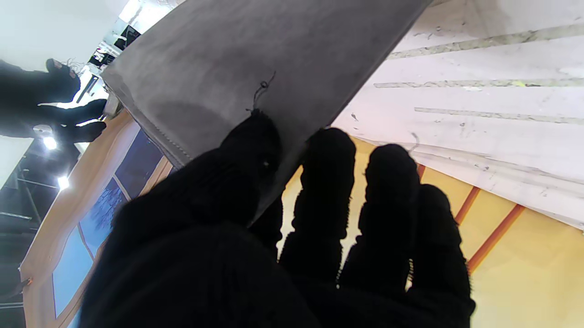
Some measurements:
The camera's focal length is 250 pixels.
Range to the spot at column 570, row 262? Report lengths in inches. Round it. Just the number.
13
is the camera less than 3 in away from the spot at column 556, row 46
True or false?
False.
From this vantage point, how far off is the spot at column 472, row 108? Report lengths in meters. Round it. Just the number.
0.24
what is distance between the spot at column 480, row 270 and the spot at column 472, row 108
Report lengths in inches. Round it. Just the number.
10
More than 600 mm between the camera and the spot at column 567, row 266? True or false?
False.
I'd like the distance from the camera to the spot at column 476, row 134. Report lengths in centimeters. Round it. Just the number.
28
